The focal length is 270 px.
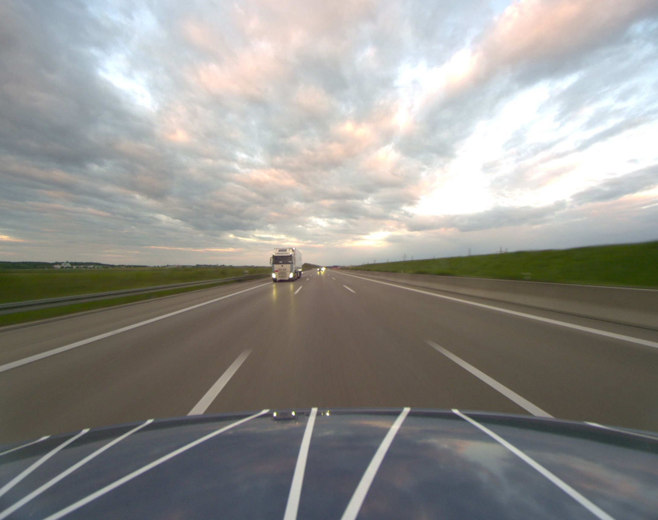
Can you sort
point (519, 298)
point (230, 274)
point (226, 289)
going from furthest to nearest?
point (230, 274), point (226, 289), point (519, 298)

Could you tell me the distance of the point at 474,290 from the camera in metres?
12.7

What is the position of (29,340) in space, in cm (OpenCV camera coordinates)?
(-764, 205, 645)

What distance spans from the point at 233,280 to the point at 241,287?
375cm

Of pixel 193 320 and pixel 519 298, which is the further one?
pixel 519 298

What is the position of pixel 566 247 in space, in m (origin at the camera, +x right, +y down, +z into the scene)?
(32.76, -1.63, 40.01)

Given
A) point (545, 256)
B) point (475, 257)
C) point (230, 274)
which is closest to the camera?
point (230, 274)

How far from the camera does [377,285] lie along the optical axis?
72.7ft

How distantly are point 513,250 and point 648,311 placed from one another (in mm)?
52327

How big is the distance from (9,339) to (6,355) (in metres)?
1.78

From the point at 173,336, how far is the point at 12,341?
399 cm

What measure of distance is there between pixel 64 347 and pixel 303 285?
63.3 feet

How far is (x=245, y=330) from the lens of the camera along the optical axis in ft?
23.6

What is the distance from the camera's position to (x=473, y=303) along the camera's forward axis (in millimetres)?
11326

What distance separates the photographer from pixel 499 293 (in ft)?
36.1

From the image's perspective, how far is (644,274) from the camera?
26.1 metres

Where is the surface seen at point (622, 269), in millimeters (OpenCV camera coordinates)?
(28217, 964, 28124)

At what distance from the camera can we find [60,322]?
858 cm

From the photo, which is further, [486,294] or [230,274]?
[230,274]

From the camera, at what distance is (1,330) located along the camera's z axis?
7.18 m

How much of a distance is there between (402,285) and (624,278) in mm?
22227

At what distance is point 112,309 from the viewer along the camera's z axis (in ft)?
36.6

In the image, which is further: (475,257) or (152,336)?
(475,257)
